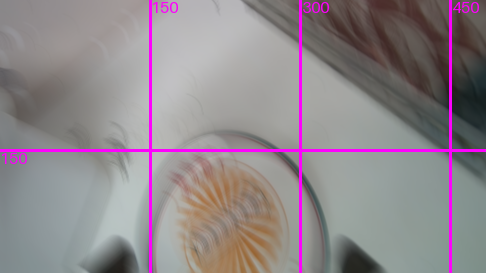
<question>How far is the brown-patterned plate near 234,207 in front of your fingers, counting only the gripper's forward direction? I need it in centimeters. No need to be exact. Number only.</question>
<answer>11</answer>
